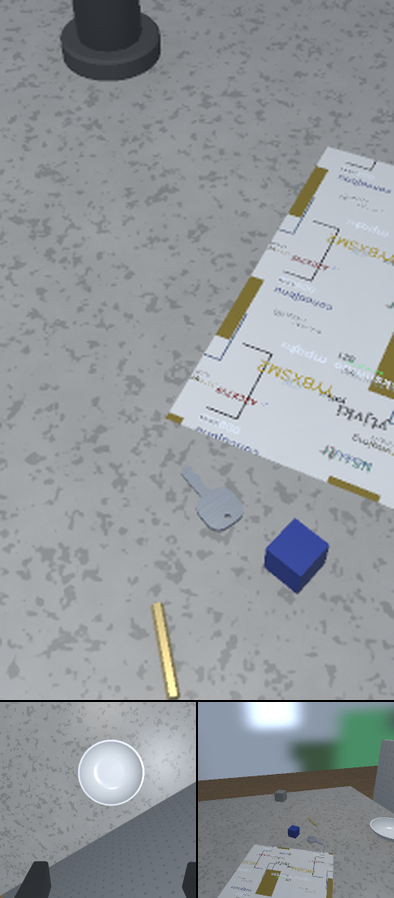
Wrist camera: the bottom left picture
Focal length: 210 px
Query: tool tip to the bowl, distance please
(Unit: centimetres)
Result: 27.8 cm from the fingertips.
